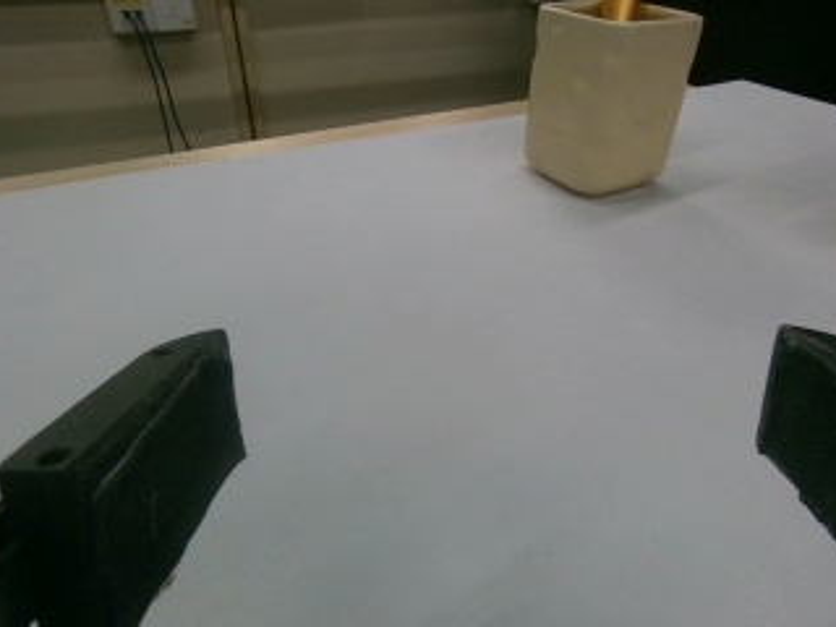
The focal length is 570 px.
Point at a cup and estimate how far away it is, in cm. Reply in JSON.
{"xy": [607, 100], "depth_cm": 33.9}
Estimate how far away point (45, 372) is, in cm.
23.2
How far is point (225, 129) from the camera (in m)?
1.425
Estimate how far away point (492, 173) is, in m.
0.414
